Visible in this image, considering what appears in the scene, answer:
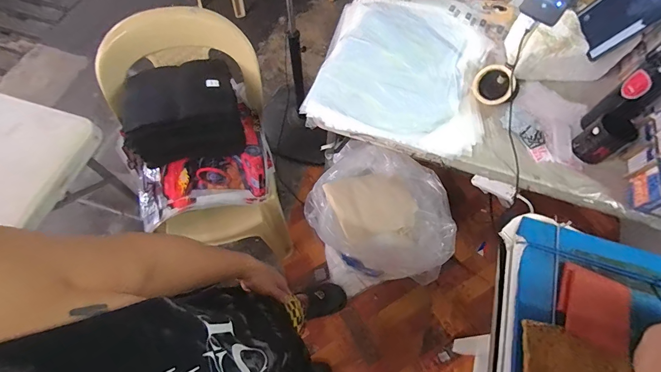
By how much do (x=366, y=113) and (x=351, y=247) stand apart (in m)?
0.44

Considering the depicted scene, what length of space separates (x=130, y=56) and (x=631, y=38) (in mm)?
1285

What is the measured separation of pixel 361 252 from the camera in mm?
1115

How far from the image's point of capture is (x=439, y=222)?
108.3cm

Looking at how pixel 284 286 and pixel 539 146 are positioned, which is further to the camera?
pixel 539 146

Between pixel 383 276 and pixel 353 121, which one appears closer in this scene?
pixel 353 121

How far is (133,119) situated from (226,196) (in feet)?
1.04

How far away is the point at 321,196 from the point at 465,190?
744 millimetres

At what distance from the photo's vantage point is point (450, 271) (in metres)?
1.58

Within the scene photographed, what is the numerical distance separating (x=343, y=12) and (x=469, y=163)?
2.054ft

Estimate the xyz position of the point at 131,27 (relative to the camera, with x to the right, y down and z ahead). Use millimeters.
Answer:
(-556, -442, 967)

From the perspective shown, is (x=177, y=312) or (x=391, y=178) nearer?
(x=177, y=312)

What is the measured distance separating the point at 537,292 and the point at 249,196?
77.7 centimetres

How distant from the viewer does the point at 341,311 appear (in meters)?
1.40

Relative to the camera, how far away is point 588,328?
47.0cm

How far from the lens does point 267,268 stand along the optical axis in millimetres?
659

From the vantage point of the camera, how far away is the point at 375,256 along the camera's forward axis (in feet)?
3.71

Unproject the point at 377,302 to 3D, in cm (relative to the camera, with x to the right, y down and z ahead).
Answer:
(19.6, 48.3, 143.4)

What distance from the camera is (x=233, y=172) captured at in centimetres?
104.4

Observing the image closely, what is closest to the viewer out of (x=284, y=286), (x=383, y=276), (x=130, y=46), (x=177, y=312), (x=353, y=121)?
(x=177, y=312)

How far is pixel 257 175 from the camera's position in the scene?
106.7cm

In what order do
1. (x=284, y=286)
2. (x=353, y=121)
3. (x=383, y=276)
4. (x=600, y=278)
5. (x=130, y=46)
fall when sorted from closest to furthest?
(x=600, y=278) < (x=284, y=286) < (x=353, y=121) < (x=130, y=46) < (x=383, y=276)

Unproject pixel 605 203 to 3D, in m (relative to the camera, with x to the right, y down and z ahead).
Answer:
(0.635, 0.039, 0.802)
